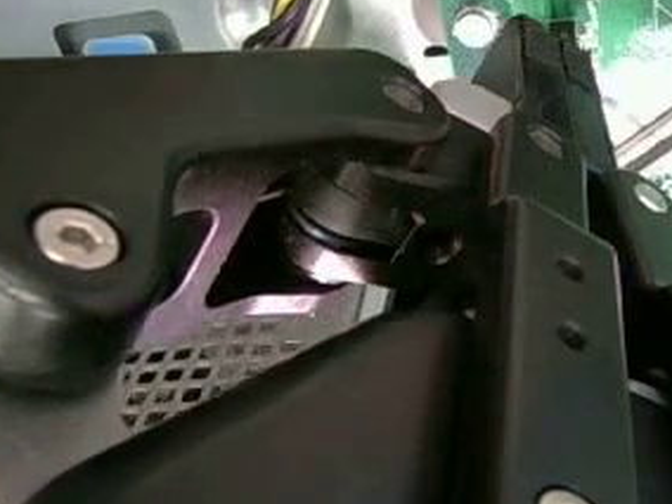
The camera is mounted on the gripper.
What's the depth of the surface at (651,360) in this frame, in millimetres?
104 millimetres
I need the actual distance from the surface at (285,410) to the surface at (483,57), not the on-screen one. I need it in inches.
4.1 inches
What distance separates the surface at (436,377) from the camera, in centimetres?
8.4 centimetres
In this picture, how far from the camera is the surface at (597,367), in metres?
0.083 metres
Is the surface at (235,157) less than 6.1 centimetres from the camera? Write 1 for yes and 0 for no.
0
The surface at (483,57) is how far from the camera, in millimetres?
163 millimetres
